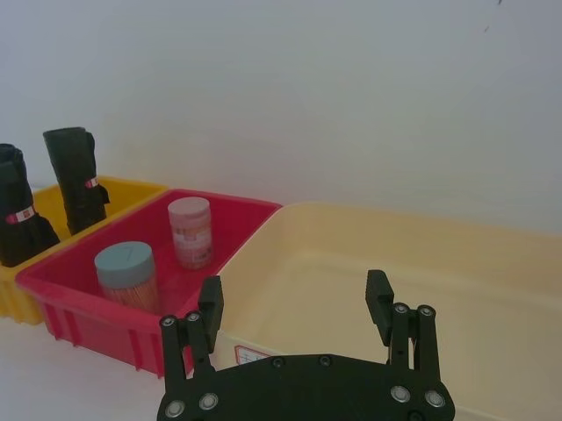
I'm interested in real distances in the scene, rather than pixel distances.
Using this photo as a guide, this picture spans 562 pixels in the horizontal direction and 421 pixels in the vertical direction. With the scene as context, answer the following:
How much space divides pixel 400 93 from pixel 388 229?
165 millimetres

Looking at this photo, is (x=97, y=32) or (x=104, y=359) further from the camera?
(x=97, y=32)

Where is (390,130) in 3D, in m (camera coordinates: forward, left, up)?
(0.436, -0.136, 0.102)

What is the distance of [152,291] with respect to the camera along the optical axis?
32.7cm

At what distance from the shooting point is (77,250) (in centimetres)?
35.5

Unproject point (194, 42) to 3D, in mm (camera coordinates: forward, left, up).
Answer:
(477, 122, 234)

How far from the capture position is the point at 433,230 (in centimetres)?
40.2

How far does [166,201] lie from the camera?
482 millimetres

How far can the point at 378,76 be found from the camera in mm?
413

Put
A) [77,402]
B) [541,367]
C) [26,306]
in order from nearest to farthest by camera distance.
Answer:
[77,402] < [541,367] < [26,306]

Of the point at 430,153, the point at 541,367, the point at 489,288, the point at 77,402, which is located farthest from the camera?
the point at 430,153

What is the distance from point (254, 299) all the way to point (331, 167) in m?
0.22

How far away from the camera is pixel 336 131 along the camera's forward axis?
46.0 centimetres

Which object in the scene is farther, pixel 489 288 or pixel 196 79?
pixel 196 79

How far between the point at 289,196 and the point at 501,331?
0.31 metres

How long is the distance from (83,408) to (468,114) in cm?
47.7

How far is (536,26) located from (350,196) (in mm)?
269

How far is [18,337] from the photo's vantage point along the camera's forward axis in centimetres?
33.2

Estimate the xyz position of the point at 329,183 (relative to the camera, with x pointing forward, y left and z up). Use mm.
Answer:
(493, -67, 39)

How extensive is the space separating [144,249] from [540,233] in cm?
40.5

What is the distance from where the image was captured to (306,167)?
0.50 metres

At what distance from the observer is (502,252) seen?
382 mm

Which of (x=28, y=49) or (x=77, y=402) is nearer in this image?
(x=77, y=402)
